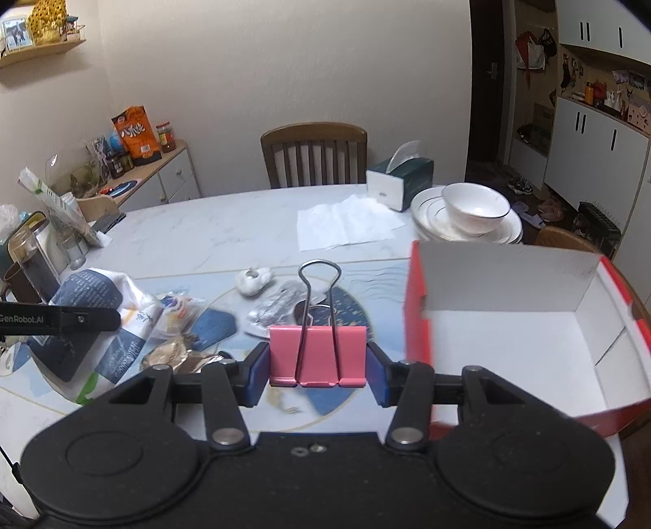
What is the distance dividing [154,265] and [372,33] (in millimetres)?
1159

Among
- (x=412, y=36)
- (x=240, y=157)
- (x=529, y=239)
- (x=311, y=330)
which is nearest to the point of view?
(x=311, y=330)

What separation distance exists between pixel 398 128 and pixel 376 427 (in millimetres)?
1239

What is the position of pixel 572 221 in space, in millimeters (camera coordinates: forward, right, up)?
(1759, 2029, 451)

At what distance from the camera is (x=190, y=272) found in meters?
0.50

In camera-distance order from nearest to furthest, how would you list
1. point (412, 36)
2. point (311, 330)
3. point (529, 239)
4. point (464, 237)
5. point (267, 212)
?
point (311, 330)
point (464, 237)
point (267, 212)
point (412, 36)
point (529, 239)

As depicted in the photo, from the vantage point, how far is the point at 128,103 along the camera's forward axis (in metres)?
1.05

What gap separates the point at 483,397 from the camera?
0.07 m

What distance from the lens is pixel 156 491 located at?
0.119ft

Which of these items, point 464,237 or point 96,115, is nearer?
point 464,237

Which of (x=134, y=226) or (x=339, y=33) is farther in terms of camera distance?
(x=339, y=33)

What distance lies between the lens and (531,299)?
34.0cm

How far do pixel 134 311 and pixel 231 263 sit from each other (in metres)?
0.30

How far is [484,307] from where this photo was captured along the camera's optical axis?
36.3 cm

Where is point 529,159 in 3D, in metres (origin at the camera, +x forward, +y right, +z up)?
(2.155, 1.962, 1.106)

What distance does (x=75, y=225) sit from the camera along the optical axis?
1.783ft

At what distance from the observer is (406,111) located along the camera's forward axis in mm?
1123

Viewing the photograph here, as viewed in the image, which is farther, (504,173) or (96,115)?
(504,173)

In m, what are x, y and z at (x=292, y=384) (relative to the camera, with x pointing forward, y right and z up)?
(0.136, -0.012, -0.050)

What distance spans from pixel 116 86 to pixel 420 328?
1.60 m

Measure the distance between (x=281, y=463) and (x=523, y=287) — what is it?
39.3cm

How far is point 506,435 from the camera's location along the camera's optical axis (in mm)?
50

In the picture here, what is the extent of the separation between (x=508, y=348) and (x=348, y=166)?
3.550ft
